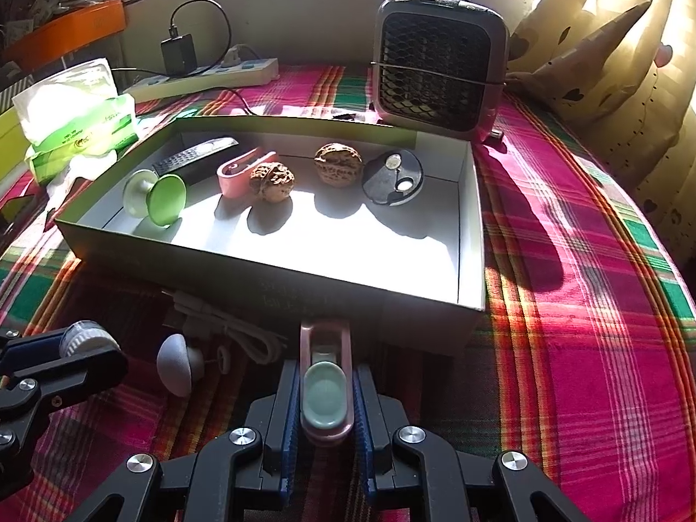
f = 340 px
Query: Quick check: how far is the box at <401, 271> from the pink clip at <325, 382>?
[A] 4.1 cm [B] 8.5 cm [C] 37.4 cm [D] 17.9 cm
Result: [B]
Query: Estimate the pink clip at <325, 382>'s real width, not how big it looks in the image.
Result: 1.7 cm
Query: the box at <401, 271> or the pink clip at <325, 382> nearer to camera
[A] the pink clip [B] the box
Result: [A]
